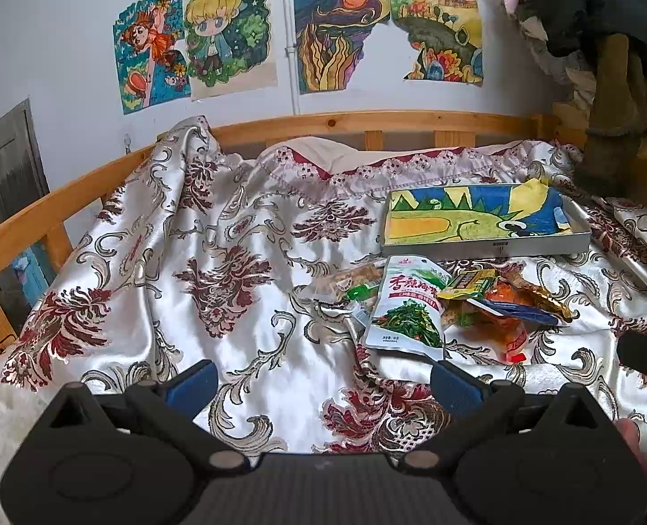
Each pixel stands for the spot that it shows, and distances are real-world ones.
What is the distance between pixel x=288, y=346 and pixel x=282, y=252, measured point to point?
Approximately 9.6 inches.

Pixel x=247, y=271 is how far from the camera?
The camera is 17.5 inches from pixel x=247, y=271.

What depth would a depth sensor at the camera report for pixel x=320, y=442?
Somewhere near 9.9 inches.

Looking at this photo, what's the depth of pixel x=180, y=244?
Approximately 19.8 inches.

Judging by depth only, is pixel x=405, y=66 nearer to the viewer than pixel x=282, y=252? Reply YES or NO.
NO

